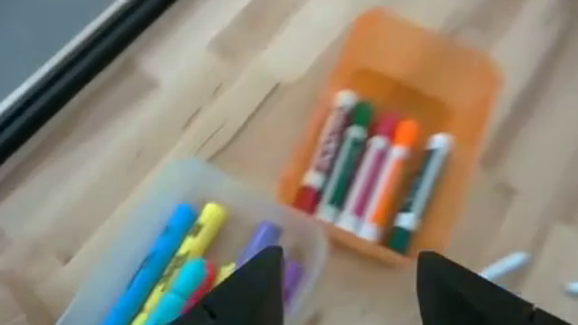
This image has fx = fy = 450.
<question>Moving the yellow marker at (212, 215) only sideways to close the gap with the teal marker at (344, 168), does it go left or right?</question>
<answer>right</answer>
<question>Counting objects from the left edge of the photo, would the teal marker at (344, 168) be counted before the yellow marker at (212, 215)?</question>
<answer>no</answer>
